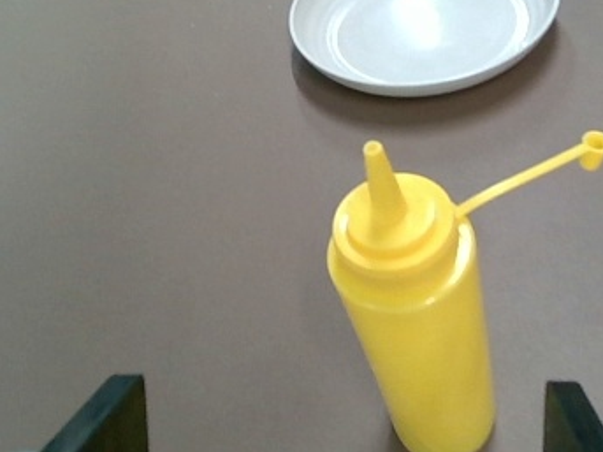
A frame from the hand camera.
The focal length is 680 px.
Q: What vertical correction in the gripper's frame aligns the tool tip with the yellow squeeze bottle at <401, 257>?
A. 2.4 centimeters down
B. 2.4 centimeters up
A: B
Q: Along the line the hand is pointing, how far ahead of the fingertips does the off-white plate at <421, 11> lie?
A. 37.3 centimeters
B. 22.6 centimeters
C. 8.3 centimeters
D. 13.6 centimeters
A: A
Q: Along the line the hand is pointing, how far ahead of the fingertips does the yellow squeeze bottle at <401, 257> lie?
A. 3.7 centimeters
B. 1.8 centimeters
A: A
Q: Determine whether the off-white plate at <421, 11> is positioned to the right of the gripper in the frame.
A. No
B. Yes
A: B
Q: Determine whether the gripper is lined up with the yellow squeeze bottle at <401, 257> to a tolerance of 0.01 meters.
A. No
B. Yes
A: A
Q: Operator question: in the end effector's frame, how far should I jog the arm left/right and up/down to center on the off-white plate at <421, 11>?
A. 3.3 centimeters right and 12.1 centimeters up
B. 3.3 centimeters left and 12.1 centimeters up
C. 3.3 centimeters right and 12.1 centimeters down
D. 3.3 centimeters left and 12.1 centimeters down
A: A
